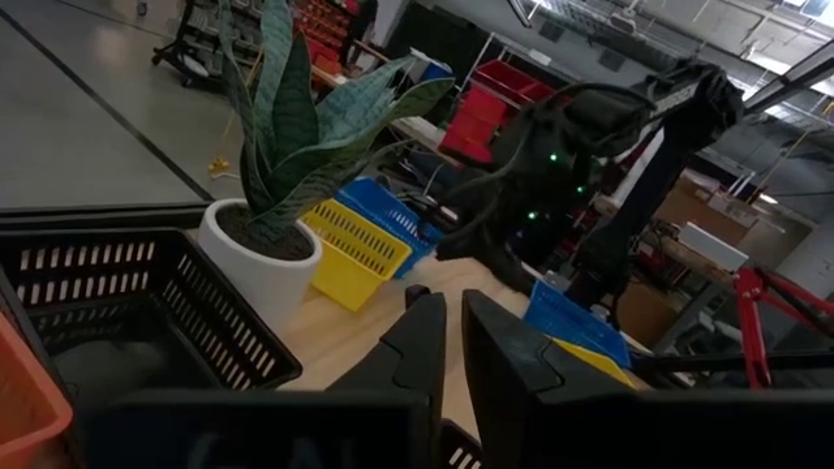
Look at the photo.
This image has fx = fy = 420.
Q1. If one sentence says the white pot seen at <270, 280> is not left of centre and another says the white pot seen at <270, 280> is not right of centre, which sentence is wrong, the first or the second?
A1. the first

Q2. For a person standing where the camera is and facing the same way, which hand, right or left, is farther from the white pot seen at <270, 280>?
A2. right

